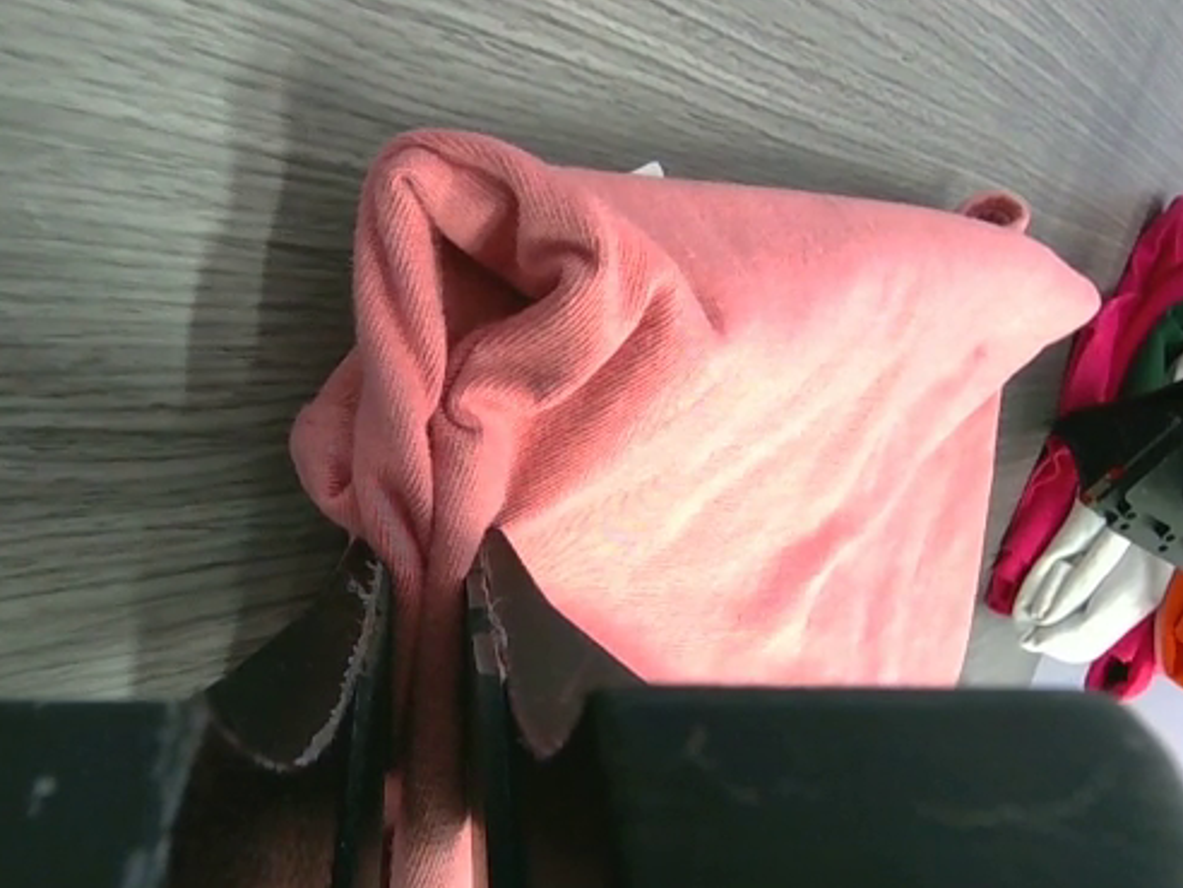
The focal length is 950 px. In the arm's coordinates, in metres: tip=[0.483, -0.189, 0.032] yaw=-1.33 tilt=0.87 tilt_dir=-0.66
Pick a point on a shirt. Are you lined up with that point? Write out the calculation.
Shirt: at (746, 422)
Going straight down, the gripper lands at: (376, 511)
Gap right in the image: about 0.070 m
Gap up in the image: about 0.004 m
Image right, in the arm's axes = (cos(yaw), sin(yaw)) = (cos(-1.33), sin(-1.33)) = (0.238, -0.971)
Image up, in the arm's axes = (-sin(yaw), cos(yaw)) = (0.971, 0.238)
Move = gap right * image right + gap up * image up = 0.070 * (0.238, -0.971) + 0.004 * (0.971, 0.238) = (0.021, -0.067) m
Target = tip + move = (0.483, -0.189) + (0.021, -0.067) = (0.504, -0.256) m
Length of the move = sqrt(0.021^2 + (-0.067)^2) = 0.070 m
Lined up (within 0.02 m)? 0.070 >= 0.02, so no
